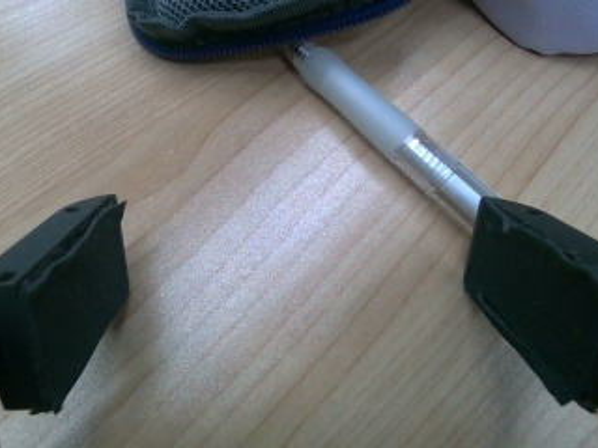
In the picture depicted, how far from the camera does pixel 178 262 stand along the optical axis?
0.100 metres

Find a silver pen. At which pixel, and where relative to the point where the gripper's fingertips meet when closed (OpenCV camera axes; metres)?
(398, 140), offset (0.025, -0.030, -0.004)

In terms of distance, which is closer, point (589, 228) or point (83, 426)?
point (83, 426)

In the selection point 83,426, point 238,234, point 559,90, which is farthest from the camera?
point 559,90

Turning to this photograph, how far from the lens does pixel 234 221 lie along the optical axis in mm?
106

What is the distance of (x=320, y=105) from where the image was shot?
12.4 cm

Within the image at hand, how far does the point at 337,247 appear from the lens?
105 millimetres

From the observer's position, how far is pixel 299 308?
0.098m

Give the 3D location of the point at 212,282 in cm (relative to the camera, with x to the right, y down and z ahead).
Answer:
(-2.2, 1.4, 9.9)

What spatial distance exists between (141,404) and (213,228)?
0.146 ft

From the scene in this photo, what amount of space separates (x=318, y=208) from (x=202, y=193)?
0.032 m

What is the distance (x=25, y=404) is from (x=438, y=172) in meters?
0.101

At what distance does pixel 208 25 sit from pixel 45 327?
8.9 centimetres

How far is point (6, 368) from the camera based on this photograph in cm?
6.0

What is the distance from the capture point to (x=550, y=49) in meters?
0.135

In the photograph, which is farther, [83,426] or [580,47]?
[580,47]

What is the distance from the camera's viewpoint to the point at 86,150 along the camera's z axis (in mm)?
112

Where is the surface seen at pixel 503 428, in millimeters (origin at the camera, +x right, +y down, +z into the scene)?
(44, 45, 91)
